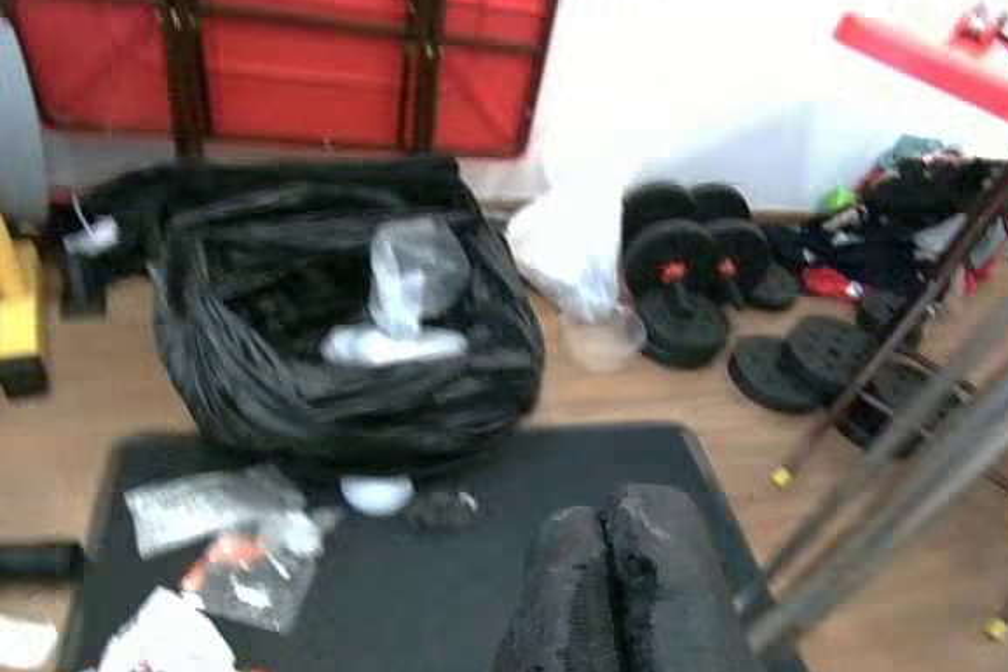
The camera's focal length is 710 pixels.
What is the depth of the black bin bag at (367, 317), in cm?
86.1
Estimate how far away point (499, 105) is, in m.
1.253
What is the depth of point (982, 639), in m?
1.021
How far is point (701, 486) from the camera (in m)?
1.098
